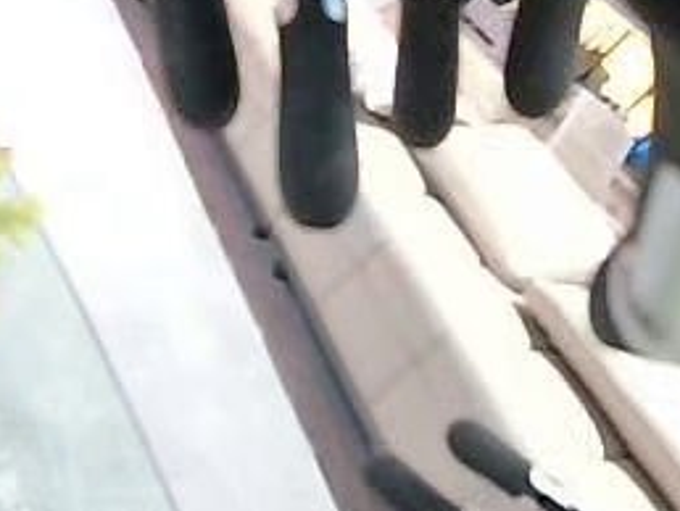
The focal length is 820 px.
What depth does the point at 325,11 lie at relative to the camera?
0.433ft

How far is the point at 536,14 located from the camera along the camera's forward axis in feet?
0.49

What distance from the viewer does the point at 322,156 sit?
140 mm

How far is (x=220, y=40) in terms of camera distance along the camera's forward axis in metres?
0.15

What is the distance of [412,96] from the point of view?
0.559 ft

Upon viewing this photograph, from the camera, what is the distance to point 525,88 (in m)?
0.17

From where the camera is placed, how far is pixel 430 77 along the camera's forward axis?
16.3cm
